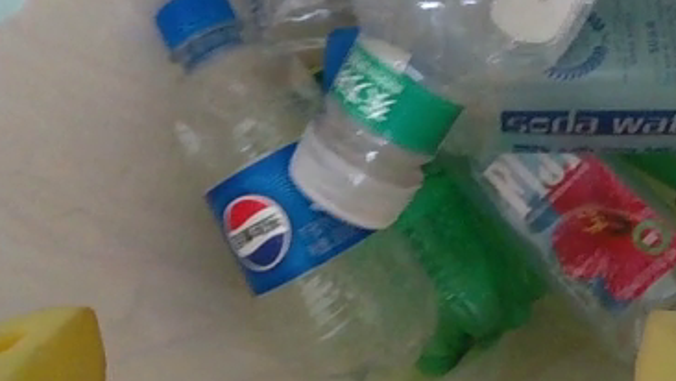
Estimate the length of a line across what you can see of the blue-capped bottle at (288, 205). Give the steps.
Physical span ~ 15.6 cm
Edges: (170, 2), (383, 366)
Span in the image = sqrt((383 - 170)**2 + (366 - 2)**2) = 422 px
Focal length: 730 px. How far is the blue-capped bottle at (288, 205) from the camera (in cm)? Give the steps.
Depth = focal length * physical span / span in the image = 730 * 15.6 / 422 = 27.0 cm
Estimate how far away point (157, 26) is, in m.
0.28
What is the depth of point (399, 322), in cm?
25.5
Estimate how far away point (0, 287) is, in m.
0.21
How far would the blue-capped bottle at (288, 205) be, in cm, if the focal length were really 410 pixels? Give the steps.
Depth = focal length * physical span / span in the image = 410 * 15.6 / 422 = 15.2 cm
